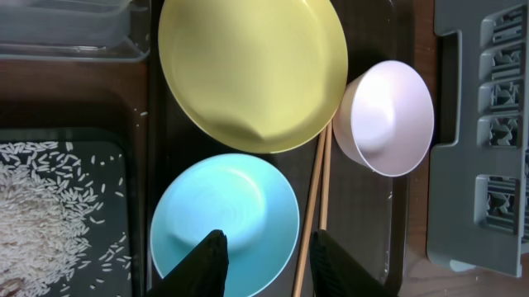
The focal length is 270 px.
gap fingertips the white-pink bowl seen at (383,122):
27.7 cm
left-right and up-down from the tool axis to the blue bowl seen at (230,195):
left 3.4 cm and down 7.7 cm
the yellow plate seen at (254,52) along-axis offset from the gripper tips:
20.4 cm
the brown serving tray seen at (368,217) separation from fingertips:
26.8 cm
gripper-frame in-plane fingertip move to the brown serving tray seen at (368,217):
right 12.4 cm and down 14.7 cm
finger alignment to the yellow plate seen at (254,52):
left 1.2 cm and up 4.2 cm
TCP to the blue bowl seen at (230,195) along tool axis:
13.6 cm
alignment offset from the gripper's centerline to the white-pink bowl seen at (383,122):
right 14.1 cm and down 4.2 cm
